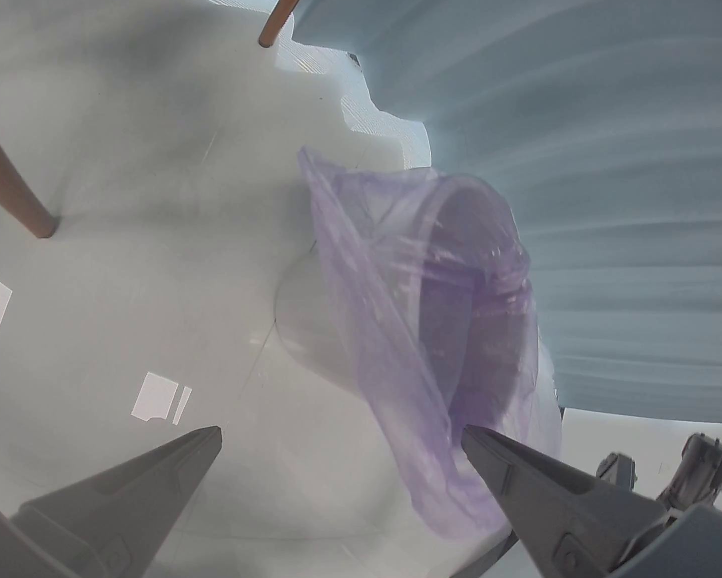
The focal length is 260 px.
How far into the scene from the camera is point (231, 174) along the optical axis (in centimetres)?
29.9

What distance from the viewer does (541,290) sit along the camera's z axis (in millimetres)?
732

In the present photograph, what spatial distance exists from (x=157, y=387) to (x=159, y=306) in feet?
0.311

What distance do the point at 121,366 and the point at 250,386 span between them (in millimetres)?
161

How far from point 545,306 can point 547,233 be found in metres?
0.327

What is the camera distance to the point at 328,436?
389 mm

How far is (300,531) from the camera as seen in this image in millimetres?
332

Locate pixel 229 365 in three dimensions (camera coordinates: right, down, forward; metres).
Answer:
(-0.163, 0.095, 0.290)

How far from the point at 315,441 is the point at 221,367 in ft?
0.664

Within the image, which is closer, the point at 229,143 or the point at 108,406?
the point at 108,406

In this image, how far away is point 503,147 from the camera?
1.482ft

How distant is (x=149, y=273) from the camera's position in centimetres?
23.3

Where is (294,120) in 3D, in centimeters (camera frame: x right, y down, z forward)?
(-9.9, -27.0, 36.3)

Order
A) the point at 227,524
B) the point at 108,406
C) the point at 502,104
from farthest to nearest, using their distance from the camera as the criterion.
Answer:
1. the point at 502,104
2. the point at 227,524
3. the point at 108,406

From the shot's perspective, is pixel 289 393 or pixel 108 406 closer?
pixel 108 406

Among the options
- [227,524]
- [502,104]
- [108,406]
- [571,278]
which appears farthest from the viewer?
[571,278]

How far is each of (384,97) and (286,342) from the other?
0.450 metres

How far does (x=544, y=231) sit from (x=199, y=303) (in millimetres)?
734

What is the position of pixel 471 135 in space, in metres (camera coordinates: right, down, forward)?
(0.227, -0.312, 0.469)

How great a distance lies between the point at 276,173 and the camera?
0.341 meters

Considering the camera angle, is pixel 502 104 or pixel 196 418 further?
pixel 502 104

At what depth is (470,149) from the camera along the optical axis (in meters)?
0.488

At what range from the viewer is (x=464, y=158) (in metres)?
0.503
